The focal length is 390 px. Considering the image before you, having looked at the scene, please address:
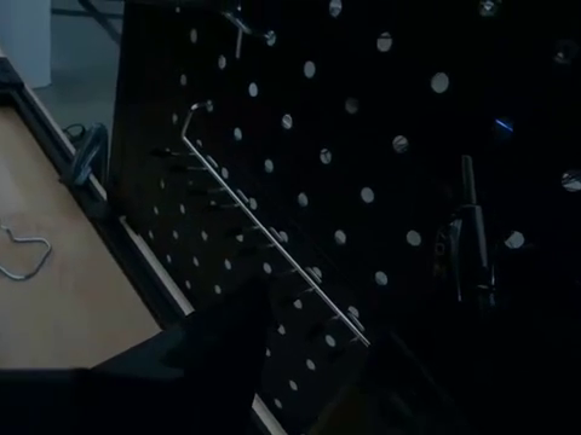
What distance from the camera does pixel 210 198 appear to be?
322 millimetres

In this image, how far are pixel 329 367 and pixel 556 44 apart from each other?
0.745ft

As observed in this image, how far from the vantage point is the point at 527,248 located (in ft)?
0.525

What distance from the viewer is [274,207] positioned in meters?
0.267

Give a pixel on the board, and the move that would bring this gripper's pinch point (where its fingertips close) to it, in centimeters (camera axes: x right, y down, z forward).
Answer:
(332, 144), offset (0.4, -6.0, 11.0)

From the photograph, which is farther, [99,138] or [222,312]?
[99,138]

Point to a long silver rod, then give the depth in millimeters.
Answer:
[277,247], 276 millimeters

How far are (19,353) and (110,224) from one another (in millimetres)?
151

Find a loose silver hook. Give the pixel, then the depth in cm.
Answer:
(18, 277), 37.3 cm

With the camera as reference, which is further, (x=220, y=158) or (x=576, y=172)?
(x=220, y=158)

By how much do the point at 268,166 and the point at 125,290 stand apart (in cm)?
22.7

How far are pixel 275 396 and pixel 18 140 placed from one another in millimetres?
426

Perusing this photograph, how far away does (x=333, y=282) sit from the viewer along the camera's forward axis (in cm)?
24.8

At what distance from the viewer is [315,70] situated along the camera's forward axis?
21.5 centimetres

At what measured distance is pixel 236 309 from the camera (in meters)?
0.081

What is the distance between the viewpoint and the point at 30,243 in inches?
15.80

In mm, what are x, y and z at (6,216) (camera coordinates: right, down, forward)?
(-283, 0, 414)

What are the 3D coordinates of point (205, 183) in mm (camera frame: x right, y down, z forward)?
(-67, -27, 320)

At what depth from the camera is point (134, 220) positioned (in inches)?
16.91

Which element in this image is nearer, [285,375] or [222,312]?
[222,312]
